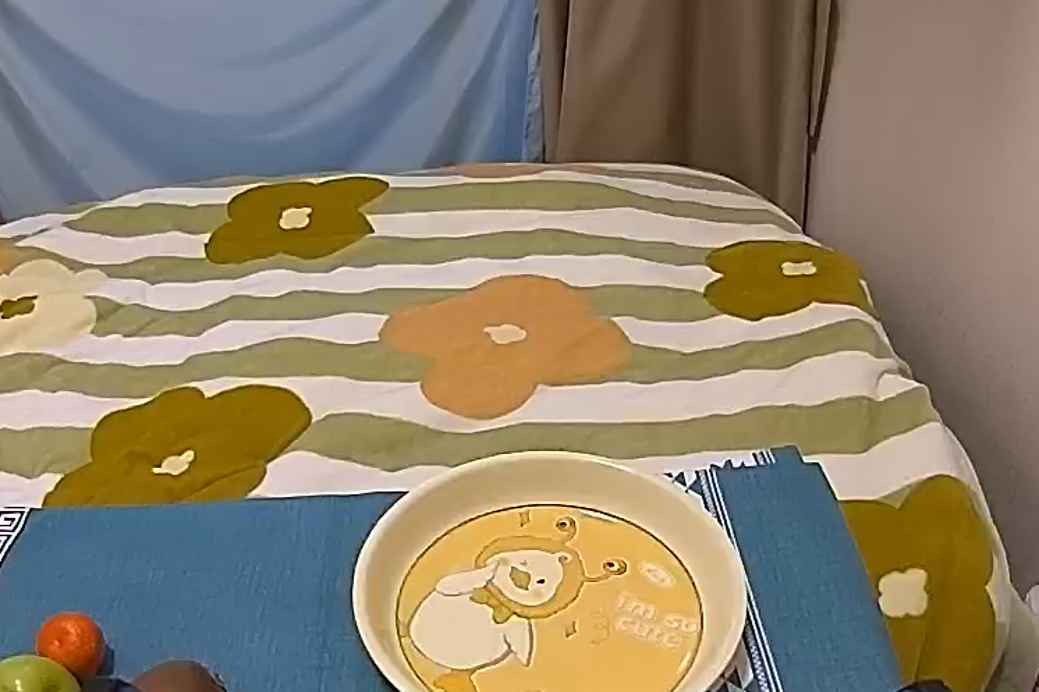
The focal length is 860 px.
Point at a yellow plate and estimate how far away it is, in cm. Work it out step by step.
Position in the image: (529, 596)
Edges: (353, 599), (747, 599)
Span in pixels = 747 - 353 = 394 px
True span ≈ 20.0 cm
Distance from the camera = focal length × true span / span in pixels = 860 × 20.0 / 394 = 43.7 cm
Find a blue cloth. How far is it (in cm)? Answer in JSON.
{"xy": [344, 11], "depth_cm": 145.4}
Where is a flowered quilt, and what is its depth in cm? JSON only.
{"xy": [174, 344], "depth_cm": 101.9}
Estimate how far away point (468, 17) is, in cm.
149.1
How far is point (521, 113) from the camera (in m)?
1.626
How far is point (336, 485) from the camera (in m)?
0.809
